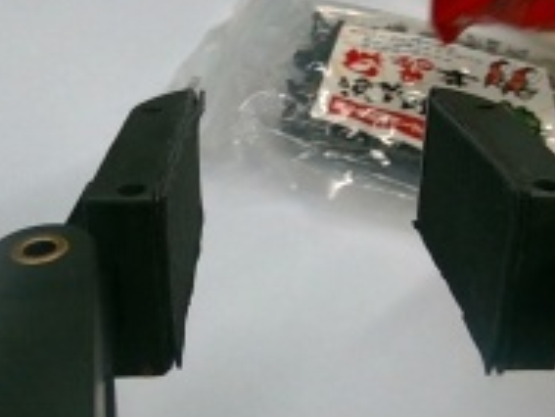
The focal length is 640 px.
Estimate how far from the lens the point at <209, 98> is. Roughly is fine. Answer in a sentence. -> That's 33 centimetres.
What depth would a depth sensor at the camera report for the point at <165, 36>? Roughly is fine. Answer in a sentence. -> It's 38 centimetres away.
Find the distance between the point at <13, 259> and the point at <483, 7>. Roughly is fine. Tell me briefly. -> Just about 29 centimetres.
